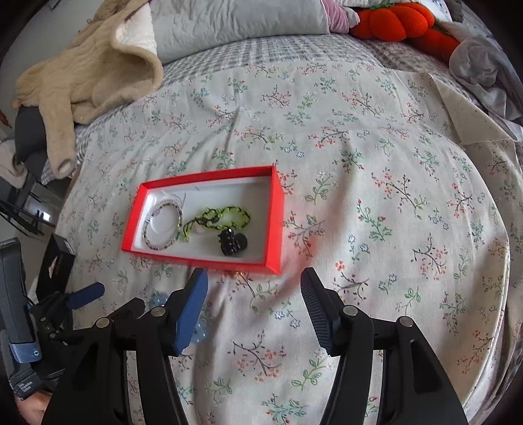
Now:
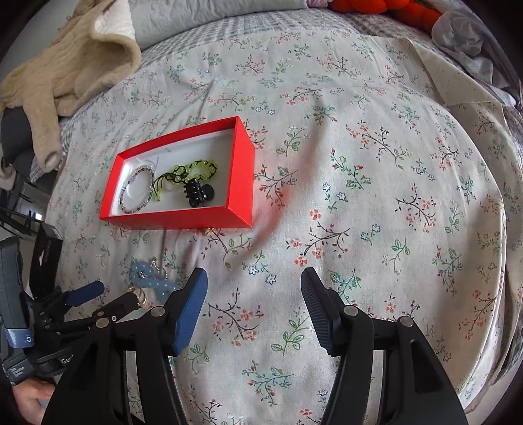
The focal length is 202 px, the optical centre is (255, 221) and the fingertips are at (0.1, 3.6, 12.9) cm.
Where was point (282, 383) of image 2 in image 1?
[297, 412]
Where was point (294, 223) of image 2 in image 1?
[320, 274]
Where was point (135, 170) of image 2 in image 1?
[160, 203]
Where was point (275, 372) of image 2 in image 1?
[292, 404]
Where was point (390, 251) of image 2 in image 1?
[403, 299]
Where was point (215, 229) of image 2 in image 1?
[243, 274]
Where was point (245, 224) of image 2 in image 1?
[274, 272]
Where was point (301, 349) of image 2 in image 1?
[318, 384]
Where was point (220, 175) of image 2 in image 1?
[254, 225]
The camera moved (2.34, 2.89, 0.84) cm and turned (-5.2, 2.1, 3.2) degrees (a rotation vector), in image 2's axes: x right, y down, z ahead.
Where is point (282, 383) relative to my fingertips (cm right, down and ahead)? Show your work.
Same point in image 1: (297, 412)
Lens distortion: too large to triangulate
Estimated depth ≈ 14.0 cm
Right of the camera ≈ 2.4 cm
Down from the camera ≈ 15.0 cm
Offset = (right, down, depth) - fingertips = (2.4, 15.0, 14.0) - (0.1, 3.6, 12.9) = (2.3, 11.4, 1.1) cm
Would the fingertips close on that exact spot? no
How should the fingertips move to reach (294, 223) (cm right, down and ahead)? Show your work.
Same point in image 1: (320, 274)
Lens distortion: too large to triangulate
Estimated depth ≈ 18.2 cm
Right of the camera = (x - centre x) × depth / focal length = (294 - 255) × 18.2 / 202 = 3.5 cm
Down from the camera = (y - centre y) × depth / focal length = (223 - 221) × 18.2 / 202 = 0.2 cm
Offset = (right, down, depth) - fingertips = (3.5, 0.2, 18.2) - (0.1, 3.6, 12.9) = (3.4, -3.4, 5.3) cm
Would the fingertips close on that exact spot? no
